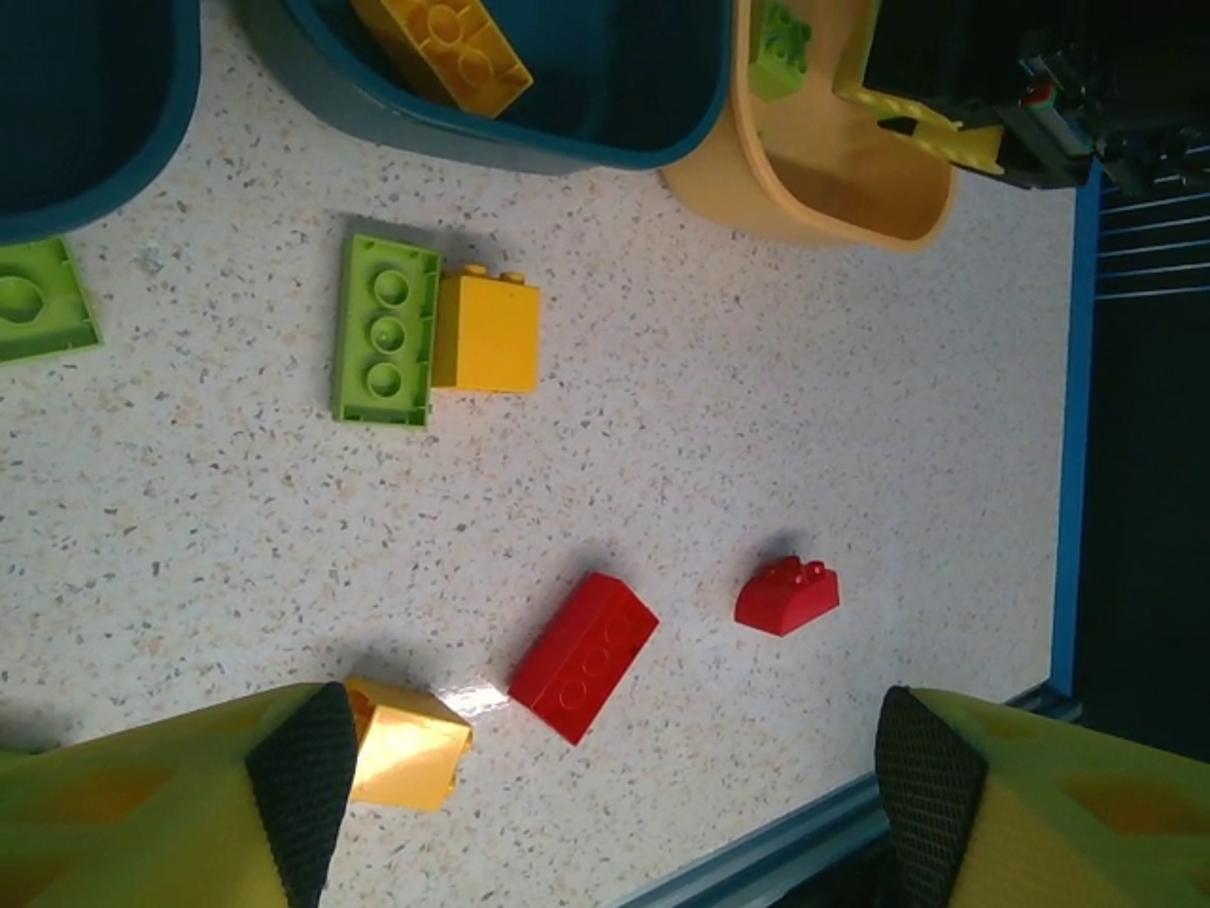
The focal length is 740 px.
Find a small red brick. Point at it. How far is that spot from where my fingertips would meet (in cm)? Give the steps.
Where the fingertips would meet: at (614, 723), depth ≈ 9.3 cm
Small red brick: at (787, 594), depth ≈ 36.7 cm
Ahead = object depth − fingertip depth = 36.7 − 9.3 = 27.4 cm
Right of the fingertips ≈ 9.0 cm
Down from the fingertips ≈ 3.6 cm
Distance = √(ahead² + right² + down²) = √(27.4² + 9.0² + 3.6²) = 29.1 cm
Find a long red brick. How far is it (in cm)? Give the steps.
Pixel: (583, 657)
Opposite edges: (539, 717), (626, 587)
Apparent span = √((626 − 539)² + (717 − 587)²) = 156 px
Physical span ≈ 6.3 cm
Distance from the camera = focal length × physical span / apparent span = 740 × 6.3 / 156 = 29.9 cm
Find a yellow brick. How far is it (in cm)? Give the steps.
Pixel: (407, 742)
Opposite edges: (397, 806), (411, 690)
Apparent span = √((411 − 397)² + (806 − 690)²) = 117 px
Physical span ≈ 3.9 cm
Distance from the camera = focal length × physical span / apparent span = 740 × 3.9 / 117 = 24.7 cm
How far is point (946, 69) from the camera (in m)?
0.242
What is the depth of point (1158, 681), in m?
0.617
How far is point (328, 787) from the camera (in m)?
0.086
